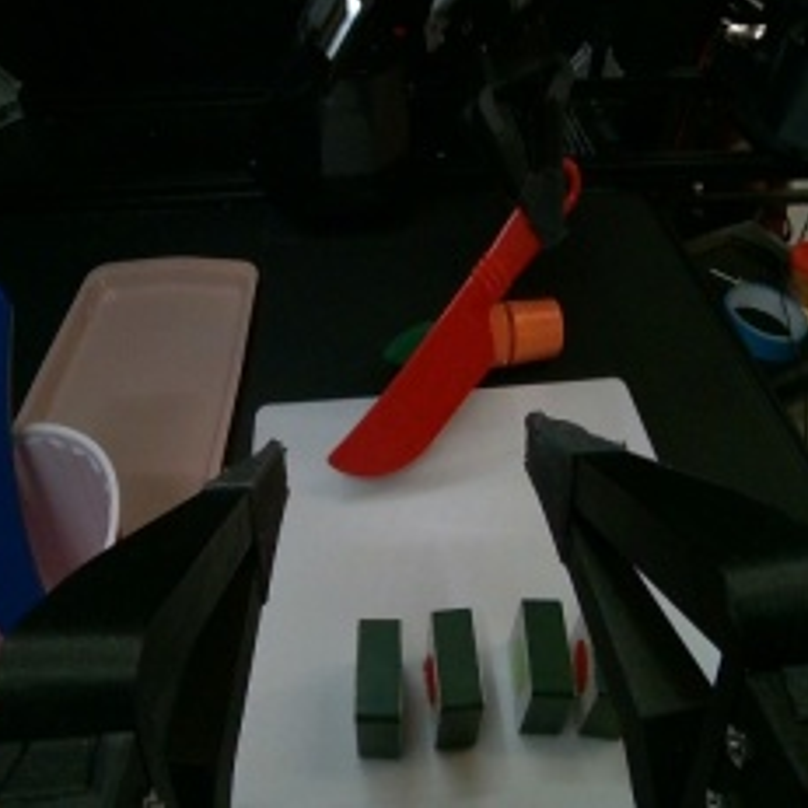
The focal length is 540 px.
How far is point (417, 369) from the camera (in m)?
0.327
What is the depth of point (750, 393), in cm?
37.4
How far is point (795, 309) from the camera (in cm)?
68.6
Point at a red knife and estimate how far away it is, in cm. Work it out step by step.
Pixel: (456, 355)
Edge pixels: (424, 336), (480, 378)
Span in pixels = √((480 - 424)² + (378 - 336)²) = 70 px
Physical span ≈ 4.2 cm
Depth = focal length × physical span / span in pixels = 540 × 4.2 / 70 = 32.4 cm
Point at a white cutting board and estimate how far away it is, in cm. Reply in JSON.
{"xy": [466, 522], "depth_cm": 31.8}
